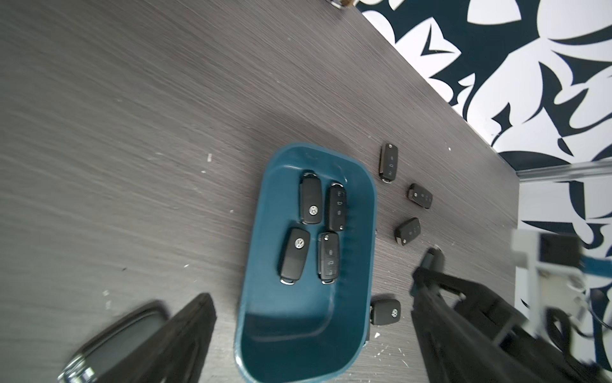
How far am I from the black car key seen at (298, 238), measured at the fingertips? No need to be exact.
That's about 8 in.
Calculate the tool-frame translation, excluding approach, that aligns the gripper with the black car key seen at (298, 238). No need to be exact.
Shift 1 in to the left and 4 in down.
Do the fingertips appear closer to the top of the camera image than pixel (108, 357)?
Yes.
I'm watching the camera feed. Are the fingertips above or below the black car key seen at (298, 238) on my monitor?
In the picture, the fingertips are below the black car key seen at (298, 238).
